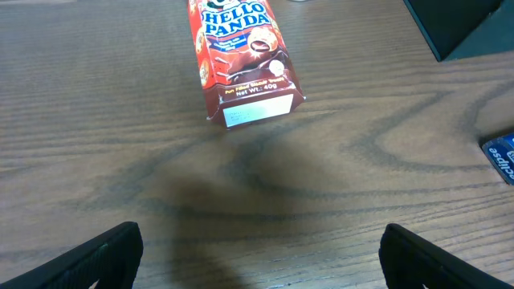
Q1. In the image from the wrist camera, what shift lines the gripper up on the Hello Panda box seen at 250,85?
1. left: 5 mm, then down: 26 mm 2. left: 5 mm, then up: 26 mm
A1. 2

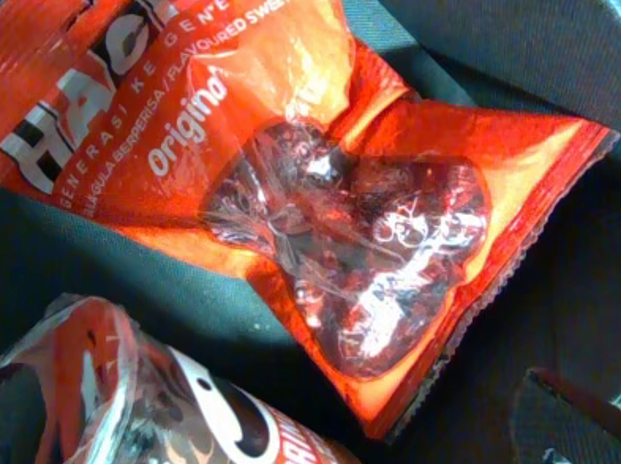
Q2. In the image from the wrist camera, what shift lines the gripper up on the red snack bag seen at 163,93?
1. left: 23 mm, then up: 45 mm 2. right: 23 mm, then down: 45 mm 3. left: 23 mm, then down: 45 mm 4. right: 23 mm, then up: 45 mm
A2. 1

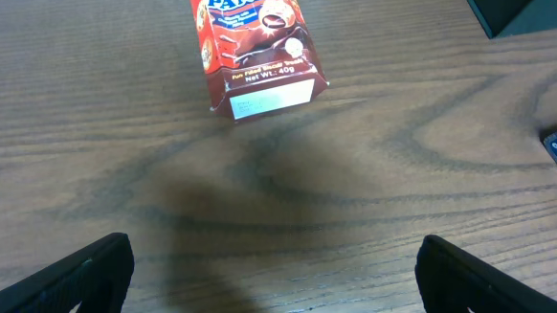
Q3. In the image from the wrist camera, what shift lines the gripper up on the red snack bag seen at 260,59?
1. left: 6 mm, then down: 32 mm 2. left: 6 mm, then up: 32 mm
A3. 2

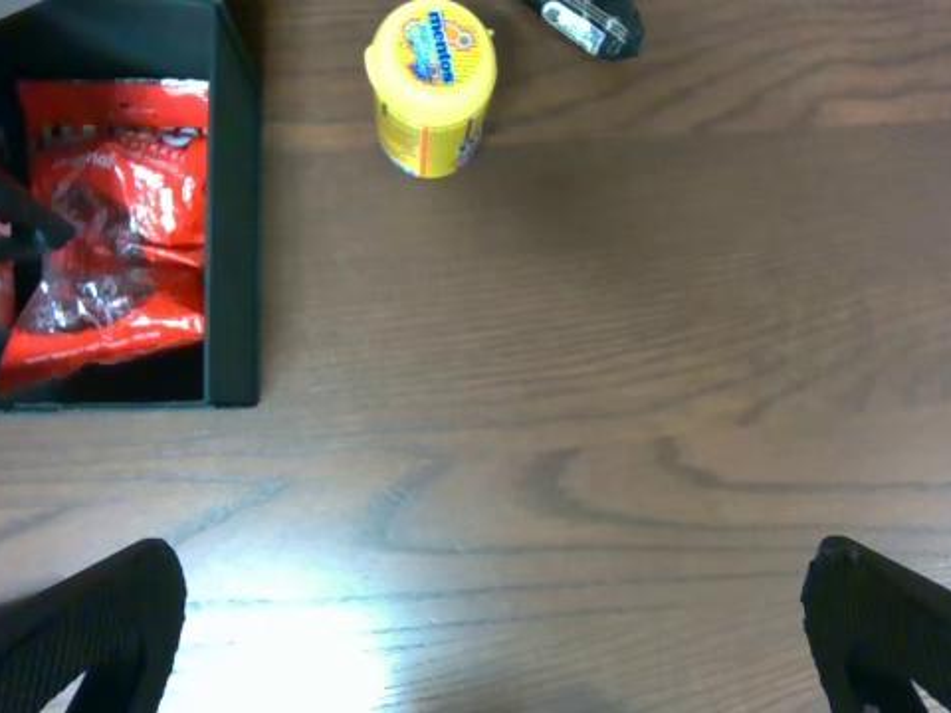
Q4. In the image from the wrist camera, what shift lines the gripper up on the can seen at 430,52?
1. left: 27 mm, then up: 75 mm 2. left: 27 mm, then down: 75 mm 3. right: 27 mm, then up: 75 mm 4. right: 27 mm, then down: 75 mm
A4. 1

